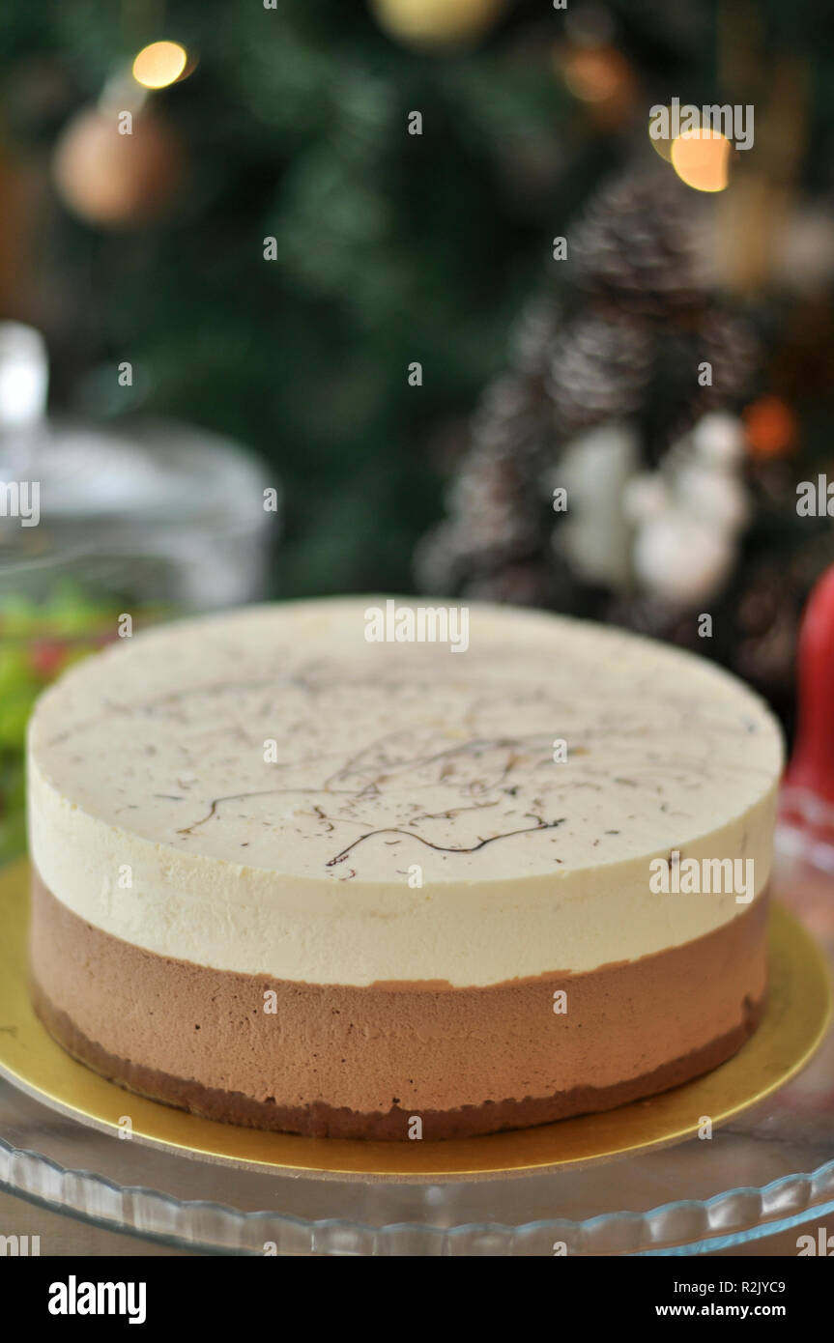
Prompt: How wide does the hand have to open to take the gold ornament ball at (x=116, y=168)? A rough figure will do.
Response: Probably around 62 millimeters.

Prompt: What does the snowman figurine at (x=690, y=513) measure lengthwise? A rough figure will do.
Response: 87 millimeters, roughly.

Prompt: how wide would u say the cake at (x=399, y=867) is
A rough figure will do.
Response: Approximately 240 millimeters.

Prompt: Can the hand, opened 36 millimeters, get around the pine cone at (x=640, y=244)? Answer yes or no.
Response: no

